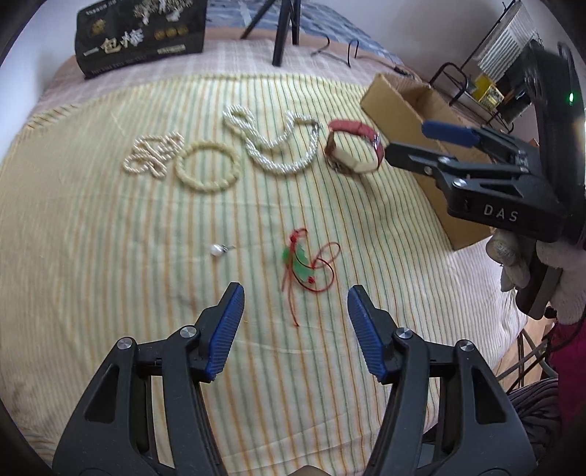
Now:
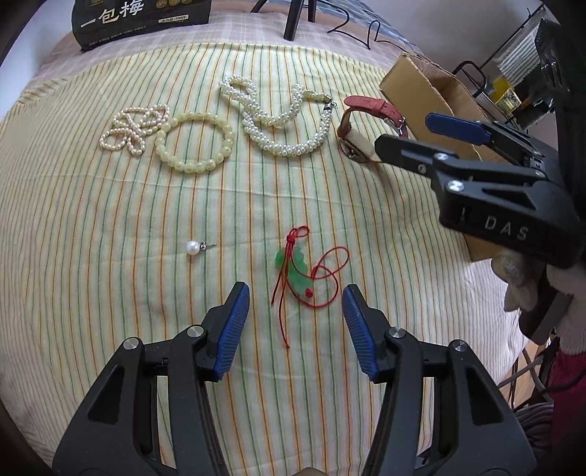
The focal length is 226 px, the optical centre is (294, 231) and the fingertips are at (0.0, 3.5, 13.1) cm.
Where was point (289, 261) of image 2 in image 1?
[293, 256]
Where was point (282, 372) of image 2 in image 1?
[294, 347]
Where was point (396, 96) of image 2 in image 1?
[374, 112]
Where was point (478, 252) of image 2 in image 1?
[459, 242]
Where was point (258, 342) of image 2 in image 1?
[273, 322]
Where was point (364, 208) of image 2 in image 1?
[350, 211]
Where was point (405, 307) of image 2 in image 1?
[392, 290]
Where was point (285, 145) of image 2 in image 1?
[283, 164]
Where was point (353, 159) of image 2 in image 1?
[339, 172]
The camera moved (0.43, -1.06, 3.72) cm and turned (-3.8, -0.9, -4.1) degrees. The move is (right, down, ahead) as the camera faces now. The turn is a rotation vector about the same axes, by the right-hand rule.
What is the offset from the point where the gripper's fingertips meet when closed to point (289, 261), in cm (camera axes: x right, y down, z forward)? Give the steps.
Same point in image 1: (293, 256)
Lens distortion: small
Corrected for the turn = (293, 256) rotated by (3.8, 0.9, 4.1) degrees = (295, 241)
Shift in y = 241 - 261 = -20 px
Pixels from centre = 241 - 231 = 10 px
Depth = (focal length * move down - pixels from centre * move ahead) / shift = (226 * (-1.06) - 10 * 3.72) / (-20) = (-239.56 - 37.2) / (-20) = -276.76 / (-20) = 13.8 cm
Right of the camera = (x - centre x) * depth / focal length = (289 - 294) * 13.8 / 226 = -0.3 cm
Down from the camera = (y - centre y) * depth / focal length = (261 - 231) * 13.8 / 226 = 1.8 cm
Offset = (right, down, depth) - fingertips = (-0.3, 1.8, 13.8) - (0.0, 3.5, 13.1) = (-0.3, -1.7, 0.7) cm
Would the fingertips close on that exact spot? maybe
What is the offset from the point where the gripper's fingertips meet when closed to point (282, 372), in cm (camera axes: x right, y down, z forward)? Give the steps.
Same point in image 1: (294, 347)
Lens distortion: too large to triangulate
Estimated depth ~ 11.7 cm
Right of the camera ~ -0.7 cm
Down from the camera ~ 8.5 cm
Offset = (right, down, depth) - fingertips = (-0.7, 8.5, 11.7) - (0.0, 3.5, 13.1) = (-0.7, 5.0, -1.4) cm
Would the fingertips close on that exact spot? no
